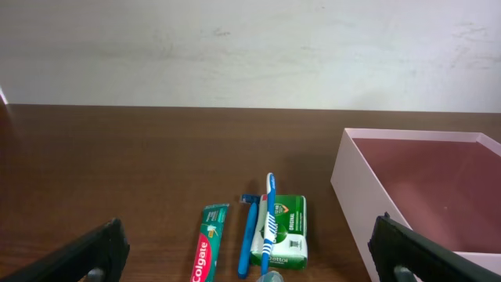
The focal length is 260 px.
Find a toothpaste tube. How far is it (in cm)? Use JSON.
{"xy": [214, 211], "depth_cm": 31.1}
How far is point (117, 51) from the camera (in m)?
0.55
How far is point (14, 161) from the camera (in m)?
0.40
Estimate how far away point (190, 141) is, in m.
0.48
